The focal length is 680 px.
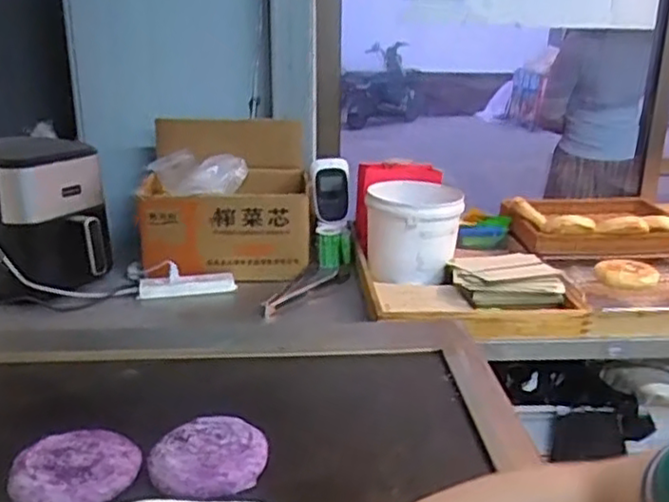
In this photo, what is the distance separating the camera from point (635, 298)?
1.251m

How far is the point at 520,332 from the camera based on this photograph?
122.1 cm

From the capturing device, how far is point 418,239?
54.16 inches

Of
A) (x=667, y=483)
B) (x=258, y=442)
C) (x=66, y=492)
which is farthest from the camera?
(x=258, y=442)

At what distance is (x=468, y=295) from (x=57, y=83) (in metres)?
1.131

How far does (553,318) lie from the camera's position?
1237 mm

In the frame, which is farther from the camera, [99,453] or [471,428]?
[471,428]

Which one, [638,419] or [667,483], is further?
[638,419]

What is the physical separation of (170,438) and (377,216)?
73.3cm

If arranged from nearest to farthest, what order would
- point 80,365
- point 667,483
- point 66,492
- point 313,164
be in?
point 667,483, point 66,492, point 80,365, point 313,164

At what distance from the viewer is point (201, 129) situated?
5.318 feet

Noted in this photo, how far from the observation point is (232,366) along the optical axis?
2.877 feet

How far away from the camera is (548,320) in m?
1.232

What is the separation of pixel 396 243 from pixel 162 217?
0.498 m

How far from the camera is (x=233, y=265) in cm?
149.0

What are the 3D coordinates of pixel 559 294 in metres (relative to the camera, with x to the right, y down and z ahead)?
(0.425, 0.082, 1.282)

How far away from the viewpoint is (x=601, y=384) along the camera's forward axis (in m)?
1.353

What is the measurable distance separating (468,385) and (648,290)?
0.608 meters

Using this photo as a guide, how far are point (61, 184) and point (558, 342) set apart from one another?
100.6cm

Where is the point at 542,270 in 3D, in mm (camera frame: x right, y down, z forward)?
(411, 39, 1344)

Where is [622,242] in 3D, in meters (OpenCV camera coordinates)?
(0.616, -0.017, 1.445)

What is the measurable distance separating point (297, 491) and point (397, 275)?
0.859 metres

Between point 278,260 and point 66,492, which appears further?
point 278,260
